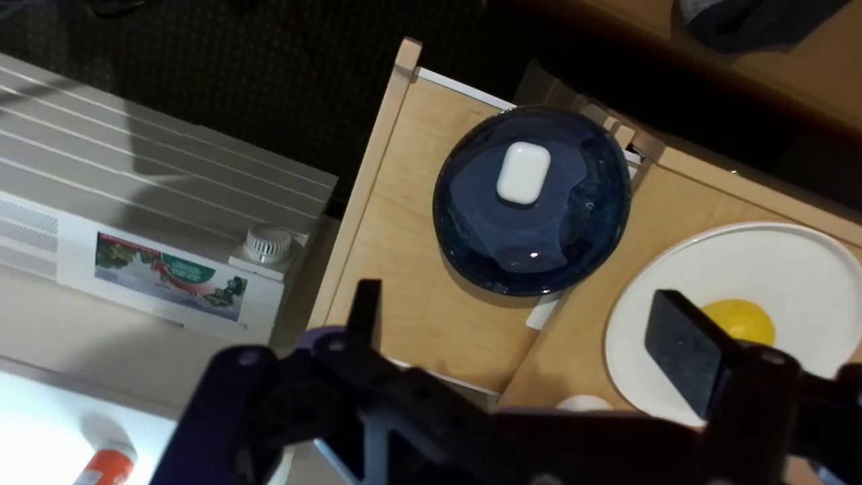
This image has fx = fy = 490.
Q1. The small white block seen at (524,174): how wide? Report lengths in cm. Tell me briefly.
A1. About 4.5cm, judging by the image.

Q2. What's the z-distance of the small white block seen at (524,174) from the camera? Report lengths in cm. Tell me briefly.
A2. The camera is 49.2cm from the small white block seen at (524,174).

